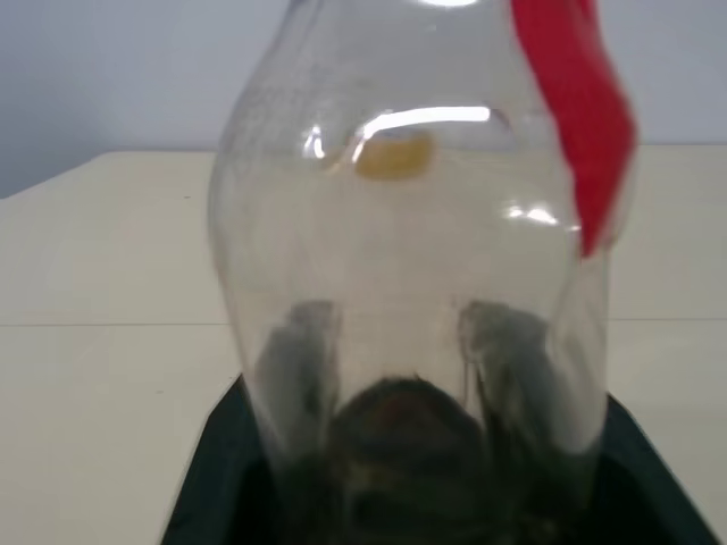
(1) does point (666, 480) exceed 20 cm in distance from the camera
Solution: no
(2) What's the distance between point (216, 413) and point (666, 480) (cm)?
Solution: 6.7 cm
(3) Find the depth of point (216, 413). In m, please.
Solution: 0.070 m
